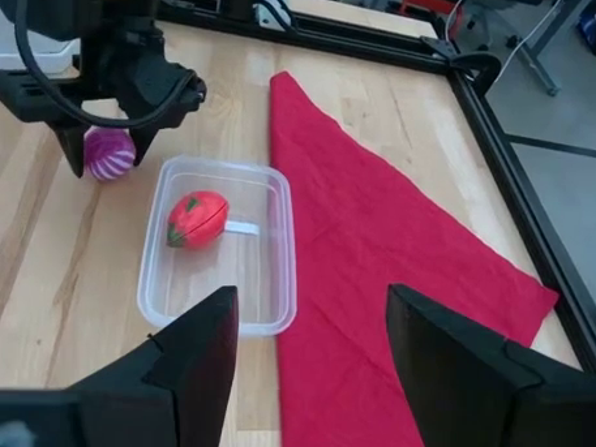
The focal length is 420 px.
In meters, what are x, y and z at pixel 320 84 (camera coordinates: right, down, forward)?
(0.031, -0.204, 0.622)

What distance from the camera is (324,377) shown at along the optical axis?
1.152 feet

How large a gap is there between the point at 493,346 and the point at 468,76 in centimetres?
74.9

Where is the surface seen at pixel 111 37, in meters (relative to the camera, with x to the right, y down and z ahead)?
(-0.145, -0.145, 0.318)

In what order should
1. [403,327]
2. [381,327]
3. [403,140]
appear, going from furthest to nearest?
[403,140]
[381,327]
[403,327]

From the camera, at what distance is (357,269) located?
0.43 m

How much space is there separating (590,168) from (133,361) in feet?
9.50

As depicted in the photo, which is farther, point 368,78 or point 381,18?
point 381,18

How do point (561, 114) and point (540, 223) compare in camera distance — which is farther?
point (561, 114)

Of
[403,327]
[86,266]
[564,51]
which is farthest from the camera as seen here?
[564,51]

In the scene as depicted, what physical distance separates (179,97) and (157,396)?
319 millimetres

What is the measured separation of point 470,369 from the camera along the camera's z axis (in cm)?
6.9

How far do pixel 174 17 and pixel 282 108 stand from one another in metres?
0.24

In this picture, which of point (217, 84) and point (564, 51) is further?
point (564, 51)

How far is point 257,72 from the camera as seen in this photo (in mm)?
601

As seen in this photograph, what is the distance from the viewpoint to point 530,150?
238.2 centimetres

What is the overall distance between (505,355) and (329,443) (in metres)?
0.29

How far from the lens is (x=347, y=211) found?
0.47m

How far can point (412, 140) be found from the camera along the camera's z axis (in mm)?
595

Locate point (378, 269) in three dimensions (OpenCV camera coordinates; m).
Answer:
(0.082, 0.047, 0.438)

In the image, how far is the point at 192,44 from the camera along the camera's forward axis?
59.9 centimetres

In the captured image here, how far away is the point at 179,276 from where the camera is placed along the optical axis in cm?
37.3

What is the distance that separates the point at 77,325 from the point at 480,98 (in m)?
0.67
